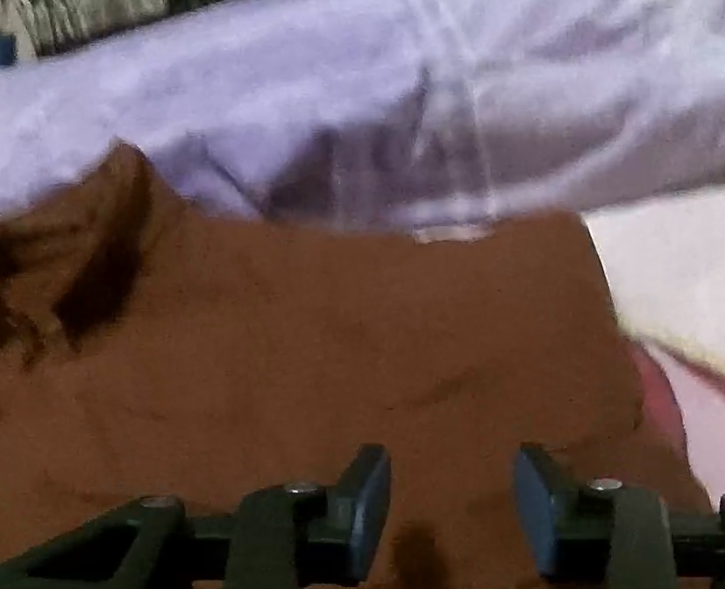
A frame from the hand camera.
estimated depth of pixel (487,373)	21 cm.
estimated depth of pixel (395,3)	54 cm.
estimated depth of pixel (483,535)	16 cm.
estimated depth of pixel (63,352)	33 cm.
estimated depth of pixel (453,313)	24 cm.
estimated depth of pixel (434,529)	17 cm.
